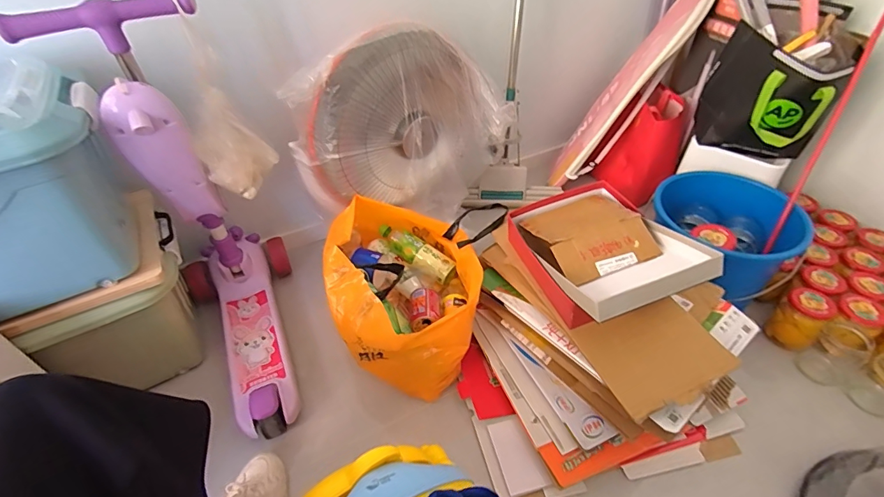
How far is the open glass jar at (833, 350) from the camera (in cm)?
89.1
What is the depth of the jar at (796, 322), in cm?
94.8
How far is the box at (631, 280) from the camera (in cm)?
81.8
